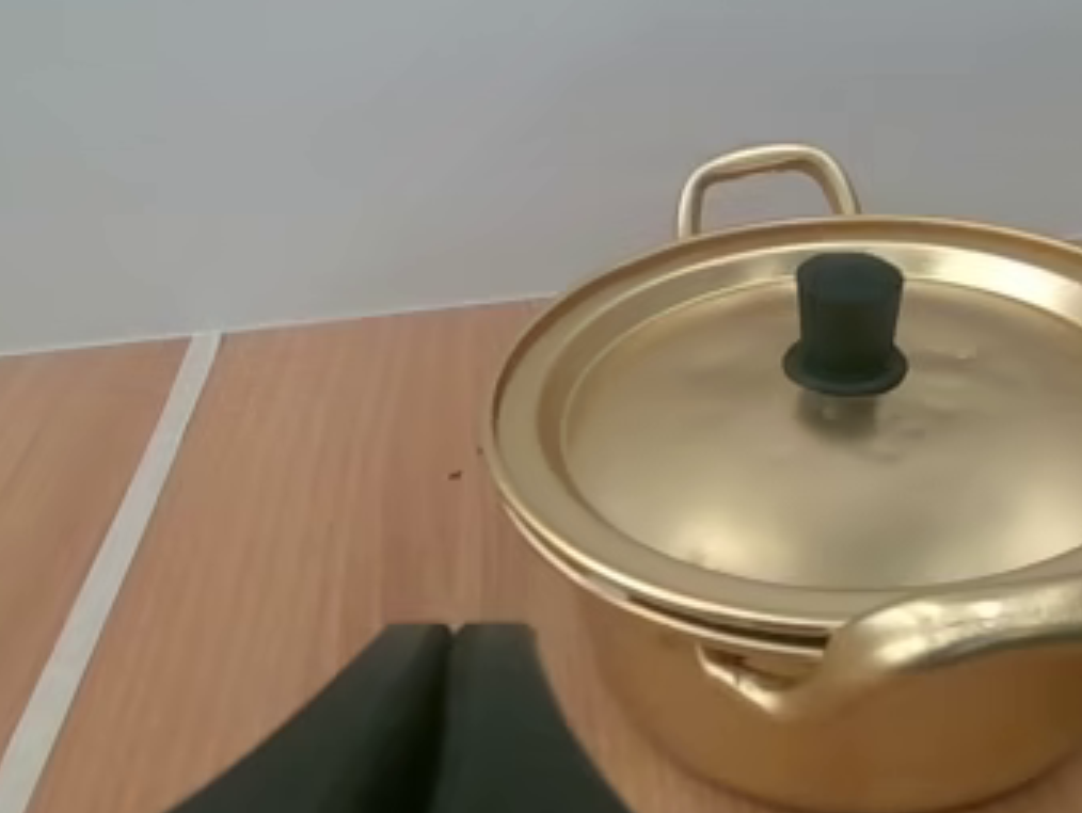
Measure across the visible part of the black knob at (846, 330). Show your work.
True size ~ 3.1 cm
Edges: (846, 254), (846, 395)
Apparent size = 395 - 254 = 141 px
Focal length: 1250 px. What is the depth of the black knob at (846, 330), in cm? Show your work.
Distance from the camera = focal length * true size / apparent size = 1250 * 3.1 / 141 = 27.5 cm
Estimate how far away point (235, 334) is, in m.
0.500
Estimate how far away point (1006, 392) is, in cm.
27.4
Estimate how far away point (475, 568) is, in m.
0.358
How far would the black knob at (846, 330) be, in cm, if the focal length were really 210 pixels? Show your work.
Distance from the camera = focal length * true size / apparent size = 210 * 3.1 / 141 = 4.6 cm
